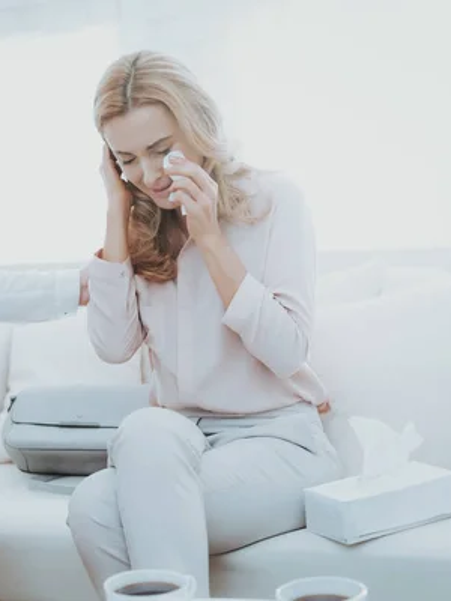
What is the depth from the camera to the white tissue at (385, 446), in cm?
158.2
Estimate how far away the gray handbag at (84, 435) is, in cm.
201.6
